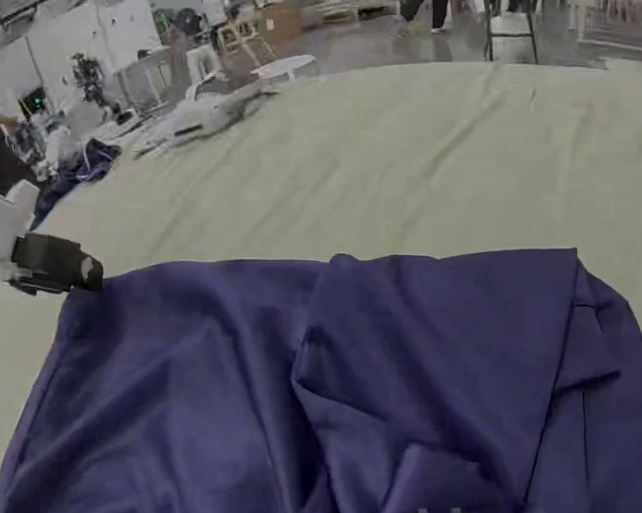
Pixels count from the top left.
the spot at pixel (332,74) or the spot at pixel (483,302) nearer to camera
the spot at pixel (483,302)
Calculate the distance from the spot at pixel (235,50) to the spot at pixel (131,469). Use cm.
~531.8 cm
i need the depth for the spot at pixel (200,234)
Use cm.
~47.2 cm
Work out how far the spot at pixel (595,383) is from the camera's viewpoint. Use cm.
~16.5 cm
the spot at pixel (131,469) or the spot at pixel (235,50) nearer to camera
the spot at pixel (131,469)
Where along the depth axis is the spot at pixel (467,453), counting from the camera in cm?
~16.2 cm
How far would I have to move to get from the spot at pixel (467,453) to the spot at pixel (200,234) in a straight line in cm?
~39.8 cm
